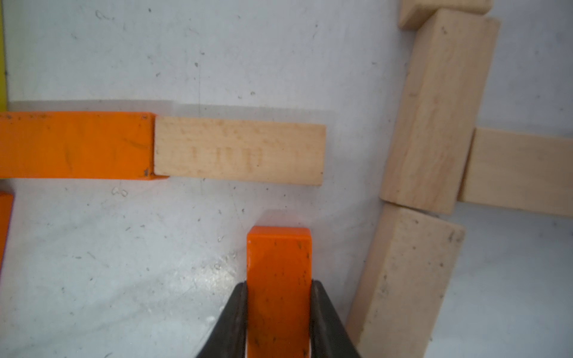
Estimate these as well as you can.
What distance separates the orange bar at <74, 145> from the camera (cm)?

9.2 centimetres

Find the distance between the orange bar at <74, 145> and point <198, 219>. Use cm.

6.3 centimetres

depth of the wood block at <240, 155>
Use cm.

8.9 centimetres

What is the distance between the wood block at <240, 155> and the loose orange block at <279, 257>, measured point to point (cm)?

4.4 centimetres

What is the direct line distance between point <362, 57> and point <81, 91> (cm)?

14.2 centimetres

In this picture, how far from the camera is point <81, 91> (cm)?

10.3 centimetres

